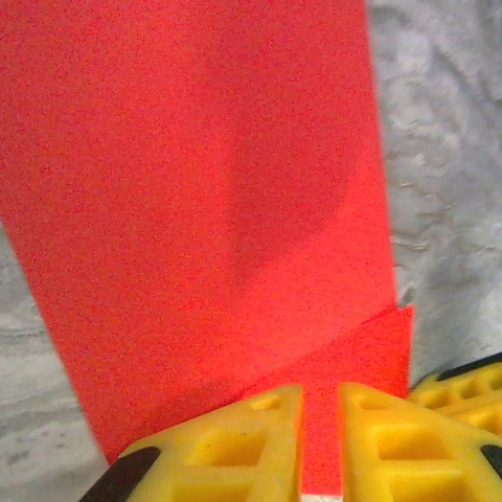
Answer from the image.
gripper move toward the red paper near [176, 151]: Left 3.0 centimetres, up 5.4 centimetres and forward 1.8 centimetres.
